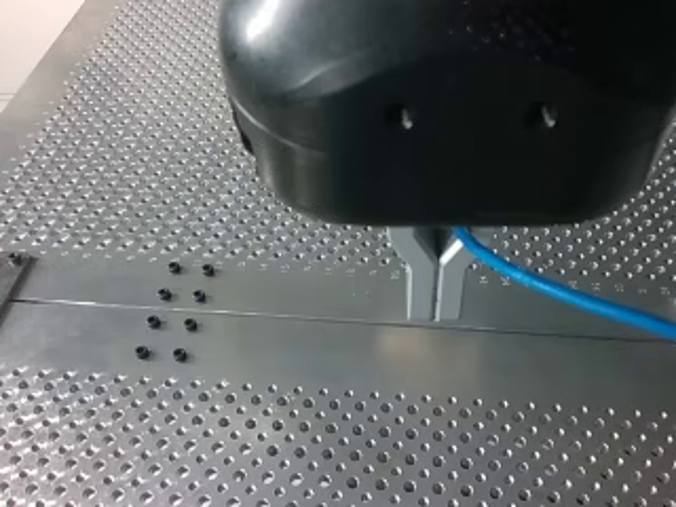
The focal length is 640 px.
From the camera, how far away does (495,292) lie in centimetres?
55.7

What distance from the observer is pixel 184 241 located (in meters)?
0.612

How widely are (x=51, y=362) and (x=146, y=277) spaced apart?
10.3 cm

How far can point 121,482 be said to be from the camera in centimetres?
45.7

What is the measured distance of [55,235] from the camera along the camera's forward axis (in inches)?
24.53

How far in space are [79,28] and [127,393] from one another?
56.8 cm

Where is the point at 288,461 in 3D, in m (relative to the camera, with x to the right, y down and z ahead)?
(-0.036, 0.149, 0.461)

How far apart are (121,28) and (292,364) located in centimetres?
57.6

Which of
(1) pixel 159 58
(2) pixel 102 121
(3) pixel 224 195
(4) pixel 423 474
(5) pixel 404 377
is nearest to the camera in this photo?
(4) pixel 423 474

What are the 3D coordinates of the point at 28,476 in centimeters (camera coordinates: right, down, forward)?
(-21.6, 15.6, 46.4)

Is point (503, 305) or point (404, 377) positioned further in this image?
point (503, 305)

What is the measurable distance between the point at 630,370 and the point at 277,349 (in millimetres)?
285

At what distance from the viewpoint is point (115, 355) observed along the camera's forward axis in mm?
529

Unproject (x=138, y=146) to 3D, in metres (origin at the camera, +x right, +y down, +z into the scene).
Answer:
(-0.211, -0.113, 0.708)

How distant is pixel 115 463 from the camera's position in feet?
1.532

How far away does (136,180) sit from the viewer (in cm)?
67.3

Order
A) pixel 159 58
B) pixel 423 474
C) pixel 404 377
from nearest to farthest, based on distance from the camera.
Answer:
1. pixel 423 474
2. pixel 404 377
3. pixel 159 58

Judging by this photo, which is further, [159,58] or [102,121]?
[159,58]

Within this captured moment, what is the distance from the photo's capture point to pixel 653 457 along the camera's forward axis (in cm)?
44.8

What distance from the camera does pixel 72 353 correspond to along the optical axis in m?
0.532

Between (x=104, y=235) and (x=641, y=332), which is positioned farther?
(x=104, y=235)

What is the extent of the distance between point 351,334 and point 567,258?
0.706ft

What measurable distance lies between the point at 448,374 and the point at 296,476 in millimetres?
141
